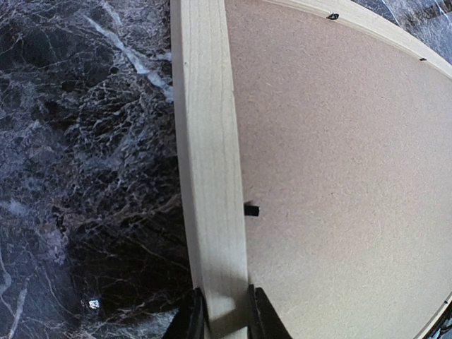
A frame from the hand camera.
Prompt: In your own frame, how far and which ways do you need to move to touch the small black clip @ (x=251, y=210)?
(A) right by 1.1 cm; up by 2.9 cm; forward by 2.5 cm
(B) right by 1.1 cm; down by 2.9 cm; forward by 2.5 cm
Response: (A)

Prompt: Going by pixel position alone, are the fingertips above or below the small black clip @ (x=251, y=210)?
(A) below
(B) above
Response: (A)

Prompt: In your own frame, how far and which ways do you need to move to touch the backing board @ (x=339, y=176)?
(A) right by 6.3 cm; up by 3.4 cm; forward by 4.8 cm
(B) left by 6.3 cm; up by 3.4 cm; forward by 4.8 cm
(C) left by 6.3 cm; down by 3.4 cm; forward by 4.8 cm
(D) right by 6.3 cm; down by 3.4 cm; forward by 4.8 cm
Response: (A)

